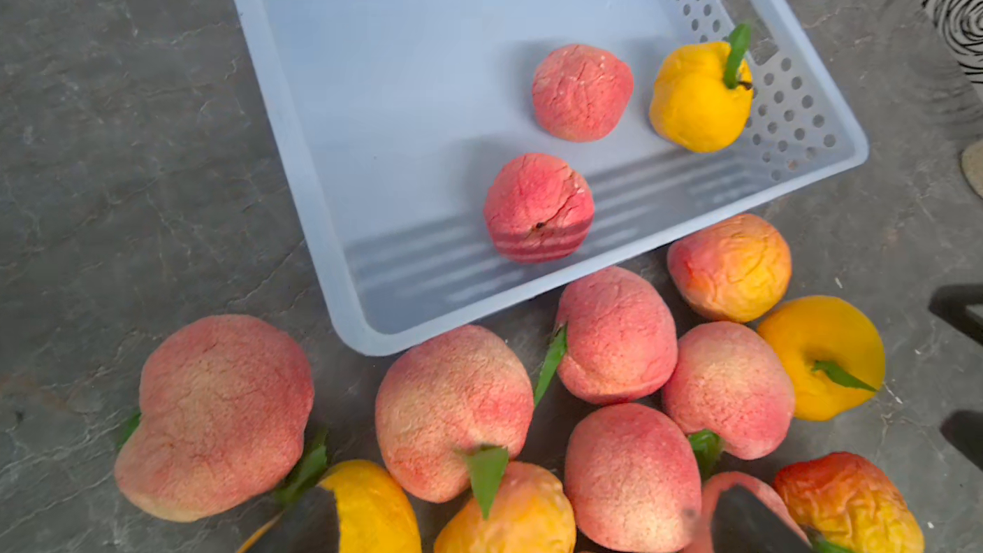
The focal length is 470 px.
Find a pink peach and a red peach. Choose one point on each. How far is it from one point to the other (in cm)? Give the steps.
Pink peach: at (618, 362), depth ≈ 23.5 cm
Red peach: at (213, 447), depth ≈ 17.5 cm
Gap across the image ≈ 16.4 cm
Depth gap = 23.5 − 17.5 = 6.0 cm
Straight-line distance = √(gap across the image² + depth gap²) = √(16.4² + 6.0²) = 17.5 cm
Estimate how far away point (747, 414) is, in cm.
24.1
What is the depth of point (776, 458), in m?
0.310
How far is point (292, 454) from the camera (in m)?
0.196
